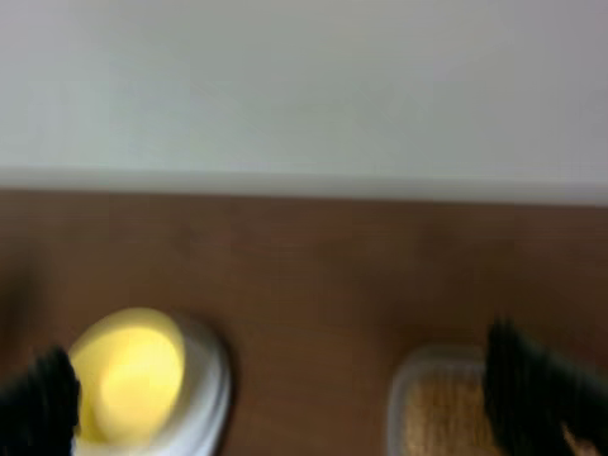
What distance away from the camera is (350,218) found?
56.3cm

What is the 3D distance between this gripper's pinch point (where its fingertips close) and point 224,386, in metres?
0.328

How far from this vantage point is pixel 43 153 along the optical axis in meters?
0.651

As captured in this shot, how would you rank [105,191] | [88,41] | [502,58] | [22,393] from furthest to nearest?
[105,191], [88,41], [502,58], [22,393]

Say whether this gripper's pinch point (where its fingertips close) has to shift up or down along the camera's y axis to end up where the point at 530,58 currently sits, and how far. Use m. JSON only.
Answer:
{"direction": "up", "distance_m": 0.201}

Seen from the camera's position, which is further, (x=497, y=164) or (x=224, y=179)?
(x=224, y=179)

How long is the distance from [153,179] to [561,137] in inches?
21.77

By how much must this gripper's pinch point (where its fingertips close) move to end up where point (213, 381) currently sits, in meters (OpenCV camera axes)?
(-0.077, 0.111, 0.288)

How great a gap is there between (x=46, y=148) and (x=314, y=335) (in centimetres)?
53.9

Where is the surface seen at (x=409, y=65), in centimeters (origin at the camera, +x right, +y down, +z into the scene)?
(11.1, -17.3, 44.6)

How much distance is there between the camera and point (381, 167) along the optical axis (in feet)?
1.800

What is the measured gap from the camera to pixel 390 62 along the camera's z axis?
0.447 meters

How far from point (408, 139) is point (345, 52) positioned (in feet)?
0.435

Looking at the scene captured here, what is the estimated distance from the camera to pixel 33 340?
1.560 ft

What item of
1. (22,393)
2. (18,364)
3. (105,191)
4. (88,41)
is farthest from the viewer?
(105,191)

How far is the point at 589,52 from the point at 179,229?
0.511 meters

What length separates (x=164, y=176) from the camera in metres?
0.637

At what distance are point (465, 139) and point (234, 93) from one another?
282 mm

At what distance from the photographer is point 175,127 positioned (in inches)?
22.06

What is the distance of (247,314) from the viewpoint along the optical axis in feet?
1.552

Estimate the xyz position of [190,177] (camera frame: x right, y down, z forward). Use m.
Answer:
(-0.177, -0.078, 0.628)

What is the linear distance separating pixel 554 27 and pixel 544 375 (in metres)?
0.429

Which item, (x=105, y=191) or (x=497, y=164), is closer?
(x=497, y=164)

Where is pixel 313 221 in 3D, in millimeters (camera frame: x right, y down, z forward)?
(12, -10, 567)

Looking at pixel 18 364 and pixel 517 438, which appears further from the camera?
pixel 18 364

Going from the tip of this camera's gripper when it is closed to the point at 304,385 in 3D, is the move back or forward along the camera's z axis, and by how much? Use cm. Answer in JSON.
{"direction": "forward", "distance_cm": 31.6}

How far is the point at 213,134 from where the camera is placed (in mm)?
559
